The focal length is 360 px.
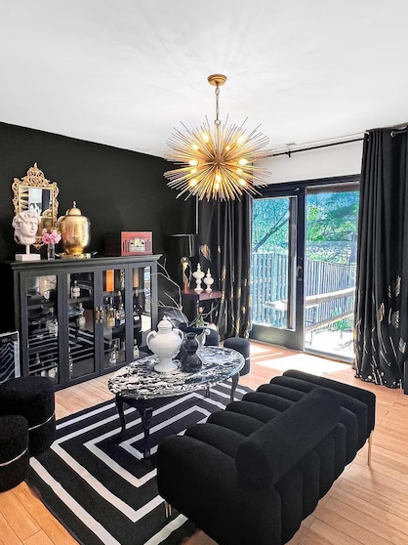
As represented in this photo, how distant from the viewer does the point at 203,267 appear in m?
5.29

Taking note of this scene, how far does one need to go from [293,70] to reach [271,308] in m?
3.26

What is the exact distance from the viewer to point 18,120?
3.35 metres

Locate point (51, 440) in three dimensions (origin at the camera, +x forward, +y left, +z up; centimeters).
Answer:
(252, 111, -123)

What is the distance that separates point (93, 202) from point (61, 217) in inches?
22.4

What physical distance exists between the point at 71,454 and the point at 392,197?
3716mm

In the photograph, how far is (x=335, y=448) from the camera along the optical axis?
6.02ft

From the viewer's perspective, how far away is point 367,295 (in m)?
3.82

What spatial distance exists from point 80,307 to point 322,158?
3.33m

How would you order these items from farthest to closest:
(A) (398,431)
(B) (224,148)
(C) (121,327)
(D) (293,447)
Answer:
1. (C) (121,327)
2. (A) (398,431)
3. (B) (224,148)
4. (D) (293,447)

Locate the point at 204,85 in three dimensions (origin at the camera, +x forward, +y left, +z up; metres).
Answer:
(2.62, 0.00, 1.31)

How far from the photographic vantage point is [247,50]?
2.17 meters

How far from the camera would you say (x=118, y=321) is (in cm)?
405

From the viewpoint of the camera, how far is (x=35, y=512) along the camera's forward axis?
1908 mm

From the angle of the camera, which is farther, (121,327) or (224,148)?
(121,327)

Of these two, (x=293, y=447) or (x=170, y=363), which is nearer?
(x=293, y=447)

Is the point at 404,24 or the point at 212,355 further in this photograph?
the point at 212,355

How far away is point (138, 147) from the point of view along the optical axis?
14.5 ft

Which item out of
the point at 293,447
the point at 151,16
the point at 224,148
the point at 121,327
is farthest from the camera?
the point at 121,327

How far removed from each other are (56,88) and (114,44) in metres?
0.81

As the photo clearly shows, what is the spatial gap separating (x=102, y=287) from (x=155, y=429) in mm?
1661

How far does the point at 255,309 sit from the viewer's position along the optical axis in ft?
17.3

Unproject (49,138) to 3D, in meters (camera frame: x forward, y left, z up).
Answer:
(3.75, 1.60, 1.37)
